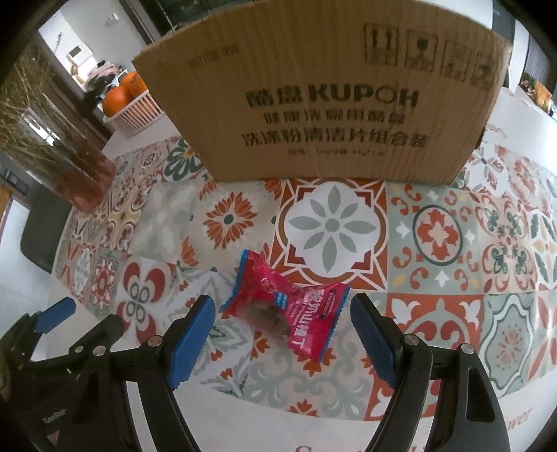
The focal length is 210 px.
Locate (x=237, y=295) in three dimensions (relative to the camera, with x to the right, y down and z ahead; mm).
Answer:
(-31, 39, 144)

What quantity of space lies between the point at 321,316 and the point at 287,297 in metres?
0.026

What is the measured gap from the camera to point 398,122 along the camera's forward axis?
10.7 cm

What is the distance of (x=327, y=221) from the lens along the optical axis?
6.69 inches

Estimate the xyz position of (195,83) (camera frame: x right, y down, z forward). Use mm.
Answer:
(-53, -96, 98)

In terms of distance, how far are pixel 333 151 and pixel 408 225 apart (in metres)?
0.084

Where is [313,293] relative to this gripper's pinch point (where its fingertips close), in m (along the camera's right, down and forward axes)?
(0.018, -0.003, -0.002)

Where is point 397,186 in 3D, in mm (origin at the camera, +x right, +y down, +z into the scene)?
(102, -47, 166)

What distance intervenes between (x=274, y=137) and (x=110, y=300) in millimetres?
265

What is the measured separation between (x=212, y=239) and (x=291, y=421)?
6.65 inches

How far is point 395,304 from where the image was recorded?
134 mm

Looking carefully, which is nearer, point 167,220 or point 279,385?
point 279,385

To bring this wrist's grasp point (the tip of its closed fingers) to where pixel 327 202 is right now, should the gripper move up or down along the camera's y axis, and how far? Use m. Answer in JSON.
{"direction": "up", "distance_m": 0.068}

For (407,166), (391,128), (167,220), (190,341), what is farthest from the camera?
(167,220)

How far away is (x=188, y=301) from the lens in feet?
0.567

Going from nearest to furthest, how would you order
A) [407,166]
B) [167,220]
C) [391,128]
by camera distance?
[391,128] < [407,166] < [167,220]

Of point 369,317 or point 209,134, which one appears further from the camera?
point 209,134

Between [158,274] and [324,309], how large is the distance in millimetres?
166

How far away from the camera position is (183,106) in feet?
0.381

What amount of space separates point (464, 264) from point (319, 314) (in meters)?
0.128

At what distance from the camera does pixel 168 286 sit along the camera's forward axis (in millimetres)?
183

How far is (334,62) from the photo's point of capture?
7.9cm

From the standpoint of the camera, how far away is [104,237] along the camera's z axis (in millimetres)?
243

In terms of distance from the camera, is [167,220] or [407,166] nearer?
[407,166]

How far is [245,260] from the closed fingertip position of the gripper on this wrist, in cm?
3.8

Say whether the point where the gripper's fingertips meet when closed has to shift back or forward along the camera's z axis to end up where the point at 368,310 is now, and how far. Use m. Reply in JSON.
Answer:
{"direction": "back", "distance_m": 0.037}

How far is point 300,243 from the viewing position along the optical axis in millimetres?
169
